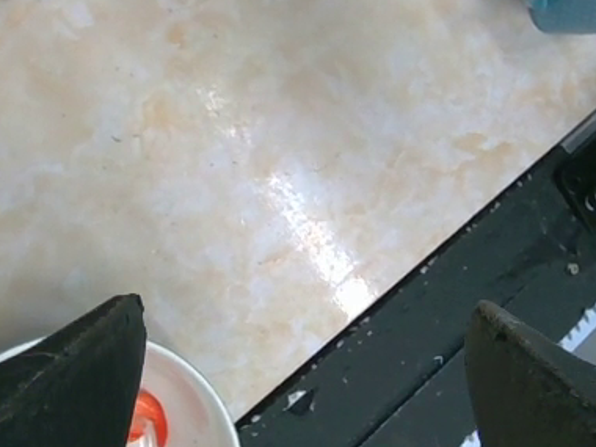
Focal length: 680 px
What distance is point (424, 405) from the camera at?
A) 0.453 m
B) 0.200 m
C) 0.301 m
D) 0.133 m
A

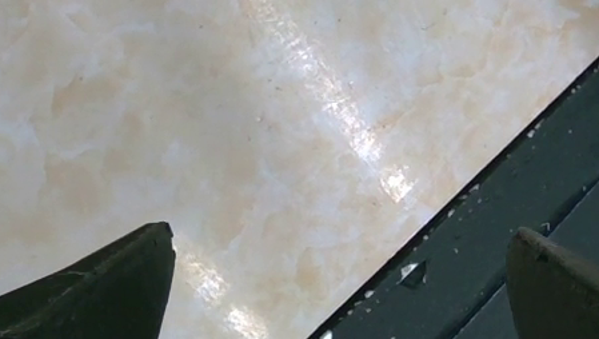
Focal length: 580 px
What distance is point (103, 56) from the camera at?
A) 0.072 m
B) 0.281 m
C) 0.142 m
B

